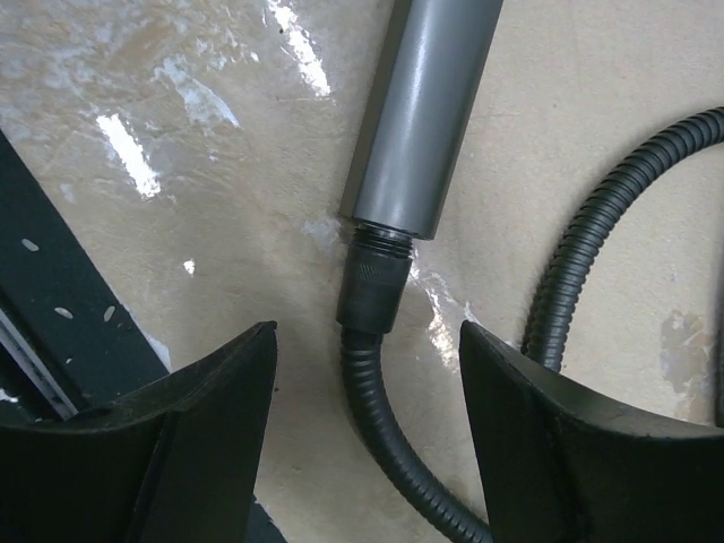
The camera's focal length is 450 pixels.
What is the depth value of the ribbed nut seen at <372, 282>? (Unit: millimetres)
142
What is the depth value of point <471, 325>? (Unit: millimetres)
140
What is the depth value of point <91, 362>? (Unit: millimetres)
161
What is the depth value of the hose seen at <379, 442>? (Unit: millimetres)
162
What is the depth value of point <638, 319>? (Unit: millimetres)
186
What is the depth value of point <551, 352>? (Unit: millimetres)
167
